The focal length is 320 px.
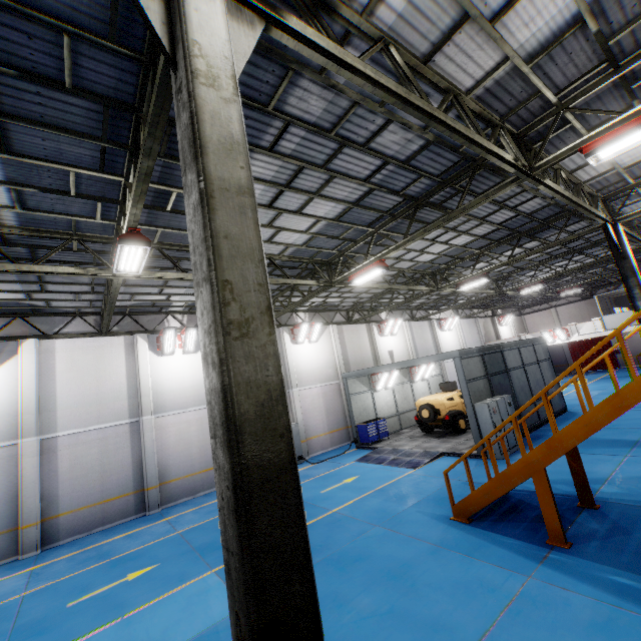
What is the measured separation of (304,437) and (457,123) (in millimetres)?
17314

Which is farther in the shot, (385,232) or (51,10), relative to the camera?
(385,232)

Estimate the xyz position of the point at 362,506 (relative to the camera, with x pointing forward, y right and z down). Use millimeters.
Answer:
(10641, 1380, 6168)

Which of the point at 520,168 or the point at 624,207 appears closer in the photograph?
the point at 520,168

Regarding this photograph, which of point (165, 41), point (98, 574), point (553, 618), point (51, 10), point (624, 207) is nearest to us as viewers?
point (165, 41)

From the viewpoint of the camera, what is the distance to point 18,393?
12586 millimetres

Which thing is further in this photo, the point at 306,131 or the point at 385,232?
the point at 385,232

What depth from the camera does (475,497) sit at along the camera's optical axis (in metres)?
8.20

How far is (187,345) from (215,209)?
15.4m

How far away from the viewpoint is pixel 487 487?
26.1 feet

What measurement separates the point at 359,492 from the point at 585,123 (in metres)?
13.0

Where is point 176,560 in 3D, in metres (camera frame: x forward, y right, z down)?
(9.23, -4.14, 6.91)

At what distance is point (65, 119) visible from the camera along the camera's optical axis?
5.32m

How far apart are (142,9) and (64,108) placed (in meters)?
3.85

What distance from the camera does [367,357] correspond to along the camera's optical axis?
2402 cm

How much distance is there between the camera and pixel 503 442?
9.65 m

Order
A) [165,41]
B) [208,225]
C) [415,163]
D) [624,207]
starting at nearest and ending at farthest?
[208,225]
[165,41]
[415,163]
[624,207]

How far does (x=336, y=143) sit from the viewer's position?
6.98m

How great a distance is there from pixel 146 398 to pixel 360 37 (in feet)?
50.6

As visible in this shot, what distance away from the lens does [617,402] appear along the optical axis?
597 centimetres

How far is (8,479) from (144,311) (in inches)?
315

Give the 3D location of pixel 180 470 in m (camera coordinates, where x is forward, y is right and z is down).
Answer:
(15.11, -6.59, 7.06)

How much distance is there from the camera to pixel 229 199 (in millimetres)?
2334
